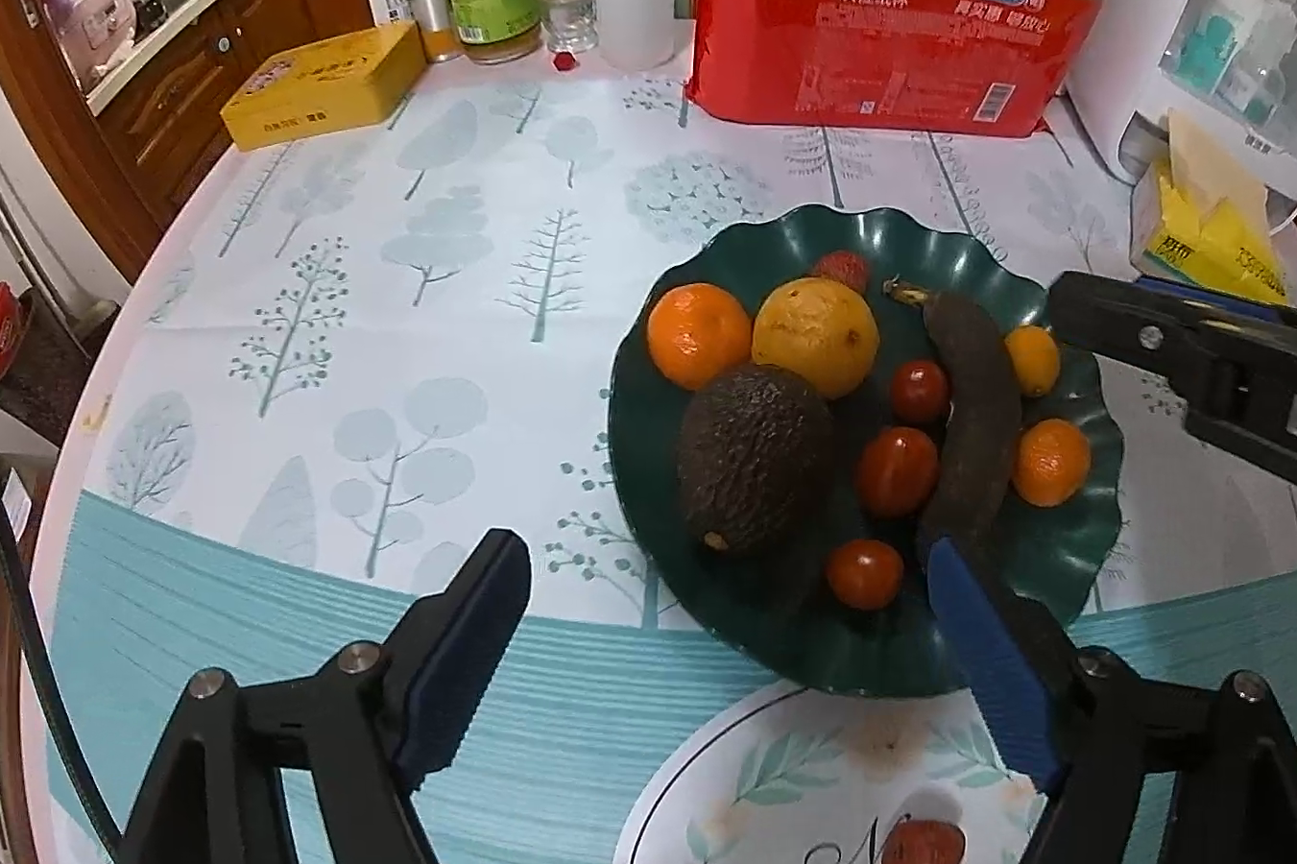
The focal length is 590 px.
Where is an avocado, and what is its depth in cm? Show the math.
Location: (755, 441)
Opposite edges: (756, 365), (756, 551)
Span in the image = 551 - 365 = 186 px
True span: about 6.7 cm
Distance from the camera = focal length * true span / span in the image = 590 * 6.7 / 186 = 21.3 cm
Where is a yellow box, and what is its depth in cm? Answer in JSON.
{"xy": [344, 81], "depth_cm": 34.7}
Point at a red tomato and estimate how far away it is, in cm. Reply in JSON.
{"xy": [920, 388], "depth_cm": 24.6}
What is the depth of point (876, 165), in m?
0.372
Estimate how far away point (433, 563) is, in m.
0.225
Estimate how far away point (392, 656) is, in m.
0.073
